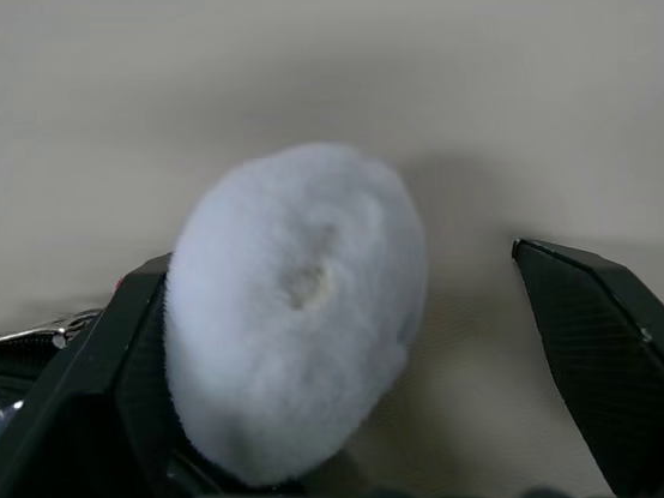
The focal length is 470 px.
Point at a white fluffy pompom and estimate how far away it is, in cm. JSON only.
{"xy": [297, 273], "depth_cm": 6.8}
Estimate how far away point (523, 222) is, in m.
0.11
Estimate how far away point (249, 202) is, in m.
0.07
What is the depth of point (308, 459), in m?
0.07
